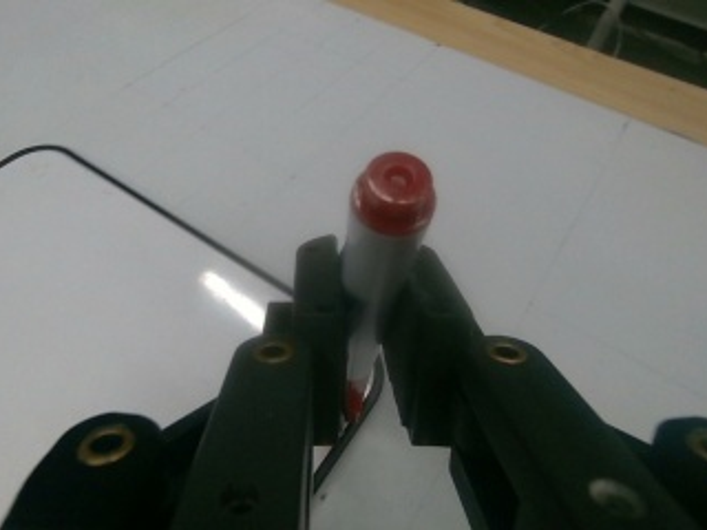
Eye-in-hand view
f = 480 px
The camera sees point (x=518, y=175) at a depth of 24.4 cm.
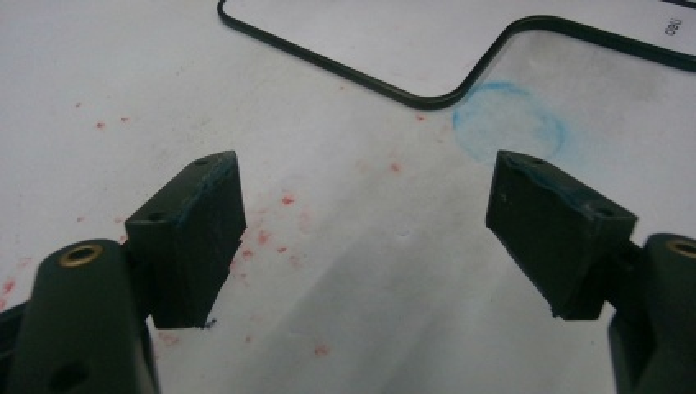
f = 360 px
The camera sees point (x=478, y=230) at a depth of 13.0 cm.
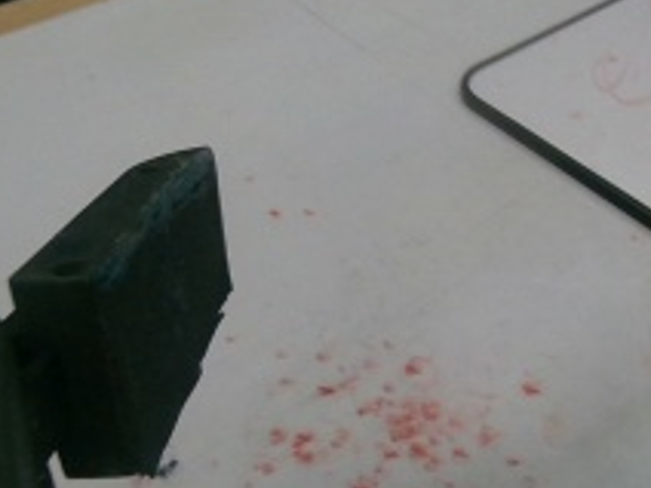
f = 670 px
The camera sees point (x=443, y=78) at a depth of 28.0 cm.
